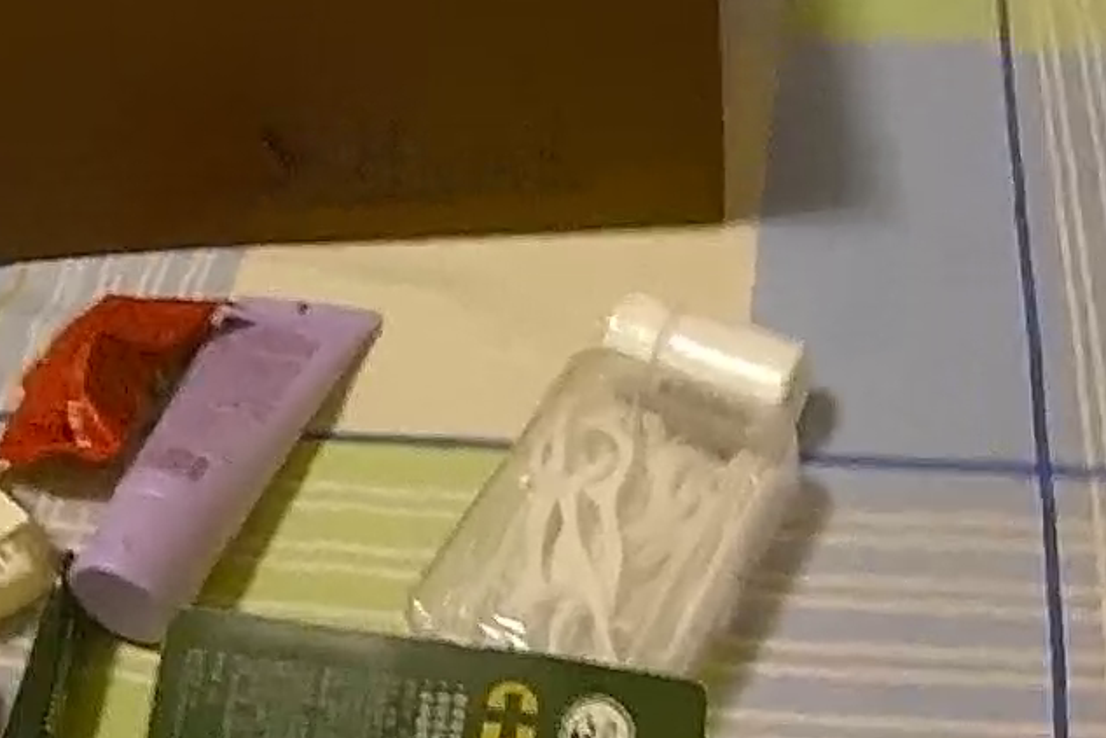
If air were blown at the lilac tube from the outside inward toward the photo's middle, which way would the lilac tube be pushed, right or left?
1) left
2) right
2
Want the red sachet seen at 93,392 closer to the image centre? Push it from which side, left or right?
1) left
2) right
1
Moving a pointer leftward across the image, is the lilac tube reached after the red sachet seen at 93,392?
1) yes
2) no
2
